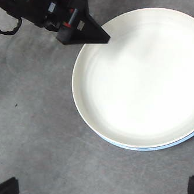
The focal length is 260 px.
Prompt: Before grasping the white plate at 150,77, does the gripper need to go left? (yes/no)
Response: No.

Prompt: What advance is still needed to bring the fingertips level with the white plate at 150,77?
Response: 10.7in.

